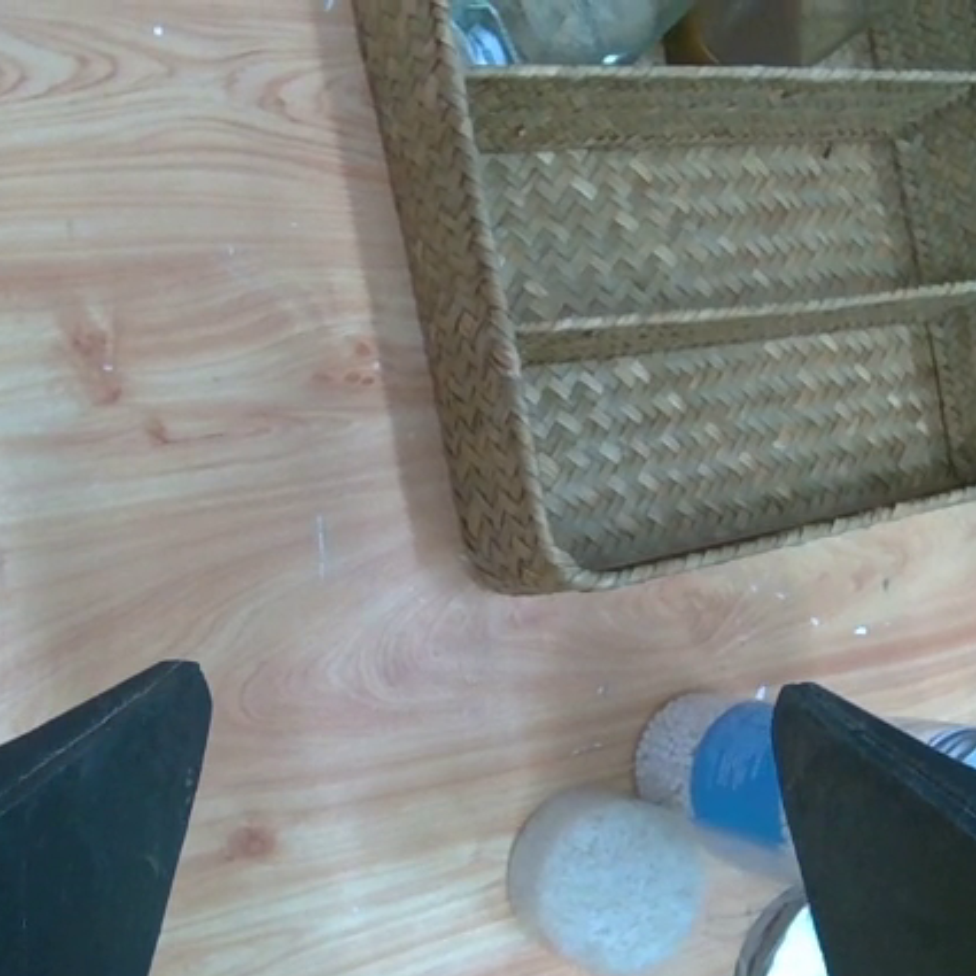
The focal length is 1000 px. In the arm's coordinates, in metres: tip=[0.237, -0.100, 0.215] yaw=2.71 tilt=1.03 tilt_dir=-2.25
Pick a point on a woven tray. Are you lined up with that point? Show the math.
Woven tray: pixel (710, 246)
Where the gripper would land if lowered straight down: (261, 669)
Error right in the picture ≈ 0.179 m
Error up in the picture ≈ 0.181 m
Picture right, in the arm's axes = (cos(yaw), sin(yaw)) = (cos(2.71), sin(2.71)) = (-0.908, 0.418)
Picture up, in the arm's axes = (-sin(yaw), cos(yaw)) = (-0.418, -0.908)
Move = error right · picture right + error up · picture up = 0.179 · (-0.908, 0.418) + 0.181 · (-0.418, -0.908) = (-0.238, -0.090) m
Target = tip + move = (0.237, -0.100) + (-0.238, -0.090) = (-0.001, -0.190) m
Length of the move = √((-0.238)² + (-0.090)²) = 0.254 m
Lined up (within 0.02 m)? 0.254 ≥ 0.02, so no
